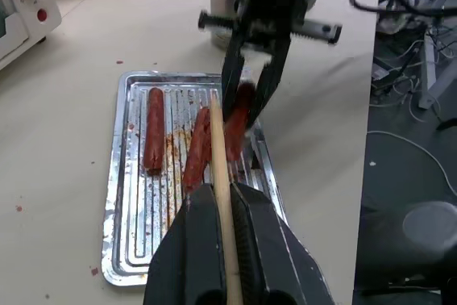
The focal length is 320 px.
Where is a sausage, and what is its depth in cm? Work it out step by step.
Location: (155, 133)
Edges: (145, 129), (165, 131)
Apparent size = √((165 - 145)² + (131 - 129)²) = 20 px
True size ≈ 1.8 cm
Distance = focal length × true size / apparent size = 320 × 1.8 / 20 = 28.8 cm
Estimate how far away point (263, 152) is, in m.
0.281
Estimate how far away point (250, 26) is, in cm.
24.1
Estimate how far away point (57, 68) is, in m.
0.376
